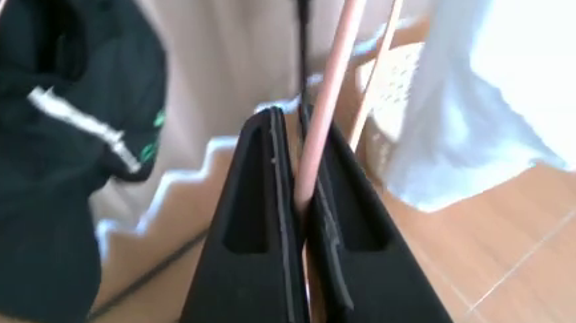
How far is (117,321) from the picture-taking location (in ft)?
4.01

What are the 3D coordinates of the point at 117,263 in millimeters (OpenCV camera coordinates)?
(-517, 308, 1297)

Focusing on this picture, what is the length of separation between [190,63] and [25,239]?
714mm

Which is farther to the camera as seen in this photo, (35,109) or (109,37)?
(109,37)

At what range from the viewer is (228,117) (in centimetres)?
131.0

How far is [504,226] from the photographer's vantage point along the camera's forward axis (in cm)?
131.3

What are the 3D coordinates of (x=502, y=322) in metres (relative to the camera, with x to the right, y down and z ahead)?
(0.551, 0.417, 1.195)

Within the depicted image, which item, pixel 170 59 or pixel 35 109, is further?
pixel 170 59

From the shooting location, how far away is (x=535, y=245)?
1287 mm

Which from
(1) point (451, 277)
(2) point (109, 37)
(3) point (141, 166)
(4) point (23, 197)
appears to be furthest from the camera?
(1) point (451, 277)

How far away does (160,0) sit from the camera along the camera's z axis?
33.69 inches

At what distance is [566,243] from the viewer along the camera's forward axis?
50.66 inches

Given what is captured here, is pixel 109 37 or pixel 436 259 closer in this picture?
pixel 109 37

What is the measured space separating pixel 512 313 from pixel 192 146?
97.5cm

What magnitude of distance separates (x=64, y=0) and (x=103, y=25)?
3.40 inches

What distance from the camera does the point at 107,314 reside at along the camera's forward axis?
4.032 ft

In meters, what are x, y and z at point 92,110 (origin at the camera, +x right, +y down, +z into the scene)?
(-0.221, -0.057, 0.475)

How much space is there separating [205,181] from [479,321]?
0.87 m

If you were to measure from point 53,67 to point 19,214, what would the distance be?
176mm

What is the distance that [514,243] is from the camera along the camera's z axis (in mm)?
1290

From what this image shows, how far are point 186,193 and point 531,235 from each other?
1025 millimetres

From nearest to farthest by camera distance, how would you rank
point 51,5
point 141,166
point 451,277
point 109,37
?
point 51,5 → point 109,37 → point 141,166 → point 451,277

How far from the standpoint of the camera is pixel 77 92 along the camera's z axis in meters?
0.45
